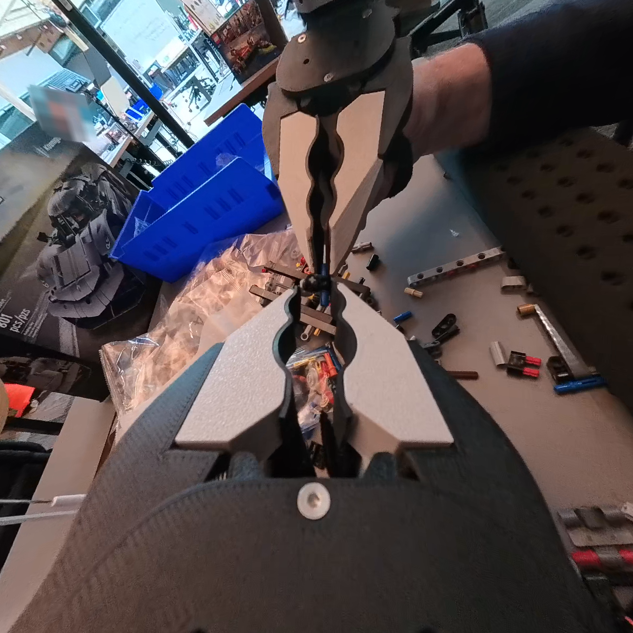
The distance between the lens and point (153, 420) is 2.7 in.
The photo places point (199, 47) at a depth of 162.7 in.
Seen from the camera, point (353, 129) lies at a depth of 5.7 in.
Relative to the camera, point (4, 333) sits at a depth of 12.3 in.
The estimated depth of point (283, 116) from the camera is 6.5 in.
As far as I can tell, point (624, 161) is 7.3 in from the camera.
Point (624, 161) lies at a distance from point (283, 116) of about 9.3 in.
